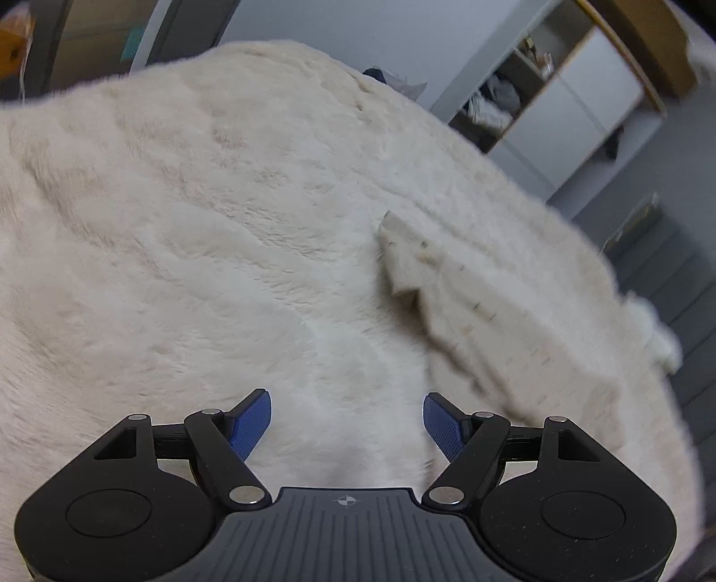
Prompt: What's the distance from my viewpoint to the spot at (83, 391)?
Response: 5.1 inches

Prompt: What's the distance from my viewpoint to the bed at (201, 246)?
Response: 9.0 inches

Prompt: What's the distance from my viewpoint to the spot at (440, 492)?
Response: 2.4 inches

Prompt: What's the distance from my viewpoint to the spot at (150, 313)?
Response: 7.0 inches

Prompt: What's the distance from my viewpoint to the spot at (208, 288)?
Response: 8.3 inches

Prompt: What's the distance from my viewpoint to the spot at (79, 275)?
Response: 6.3 inches

